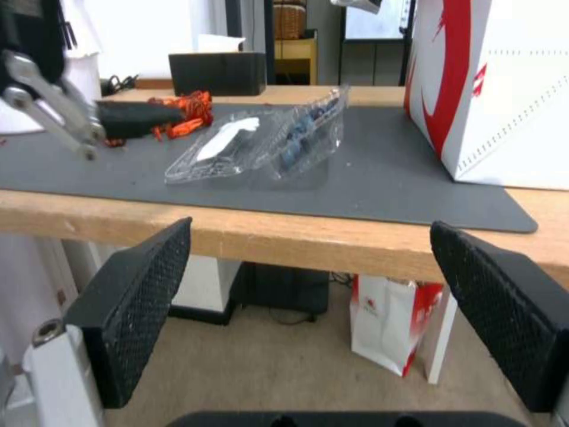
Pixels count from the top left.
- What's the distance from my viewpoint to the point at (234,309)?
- Approx. 51.7 inches.
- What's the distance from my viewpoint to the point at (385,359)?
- Approx. 41.8 inches.
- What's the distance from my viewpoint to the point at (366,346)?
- Approx. 43.1 inches.
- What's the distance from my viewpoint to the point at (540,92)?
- Approx. 10.4 inches.
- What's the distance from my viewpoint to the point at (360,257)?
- Approx. 9.1 inches.
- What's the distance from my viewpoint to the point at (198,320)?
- Approx. 50.1 inches.
